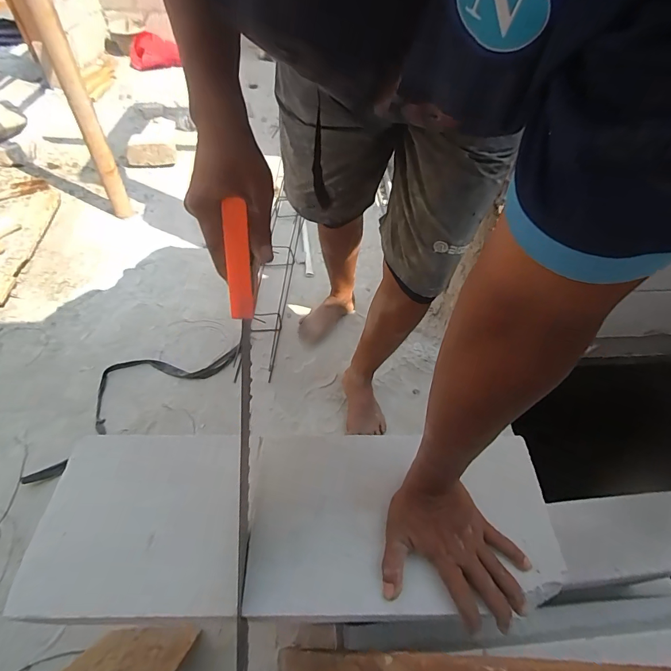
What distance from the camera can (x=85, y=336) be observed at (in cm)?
117.2

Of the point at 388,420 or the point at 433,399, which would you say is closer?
the point at 433,399

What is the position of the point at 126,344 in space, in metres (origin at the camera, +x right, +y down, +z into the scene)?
(-0.624, 0.029, 1.152)

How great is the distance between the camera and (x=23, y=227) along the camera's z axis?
1.46m

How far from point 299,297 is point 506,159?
2.741ft

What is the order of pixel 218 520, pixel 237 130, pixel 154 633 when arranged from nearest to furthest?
pixel 237 130
pixel 218 520
pixel 154 633

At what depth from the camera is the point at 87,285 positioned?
1317 millimetres

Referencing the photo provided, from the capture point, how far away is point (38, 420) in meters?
0.98

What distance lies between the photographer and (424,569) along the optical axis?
413 millimetres

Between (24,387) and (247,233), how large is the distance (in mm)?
1066

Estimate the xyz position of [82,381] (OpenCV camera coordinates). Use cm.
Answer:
(-69.5, 12.6, 106.2)

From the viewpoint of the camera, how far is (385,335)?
789mm

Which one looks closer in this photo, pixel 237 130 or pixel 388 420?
pixel 237 130

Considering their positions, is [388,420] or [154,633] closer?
[154,633]

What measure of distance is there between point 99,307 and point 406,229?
1.09 metres

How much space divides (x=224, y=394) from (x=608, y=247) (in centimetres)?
97.0

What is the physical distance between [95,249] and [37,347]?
1.520ft

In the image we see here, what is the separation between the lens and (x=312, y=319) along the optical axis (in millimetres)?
1175

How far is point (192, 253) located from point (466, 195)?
45.01 inches

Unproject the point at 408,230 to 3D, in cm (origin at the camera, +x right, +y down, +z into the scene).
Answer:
(11.4, -16.4, 59.9)

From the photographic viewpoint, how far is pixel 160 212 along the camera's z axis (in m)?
1.57

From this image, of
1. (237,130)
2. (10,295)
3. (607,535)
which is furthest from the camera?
(10,295)

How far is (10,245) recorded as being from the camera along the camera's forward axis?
138.6 centimetres
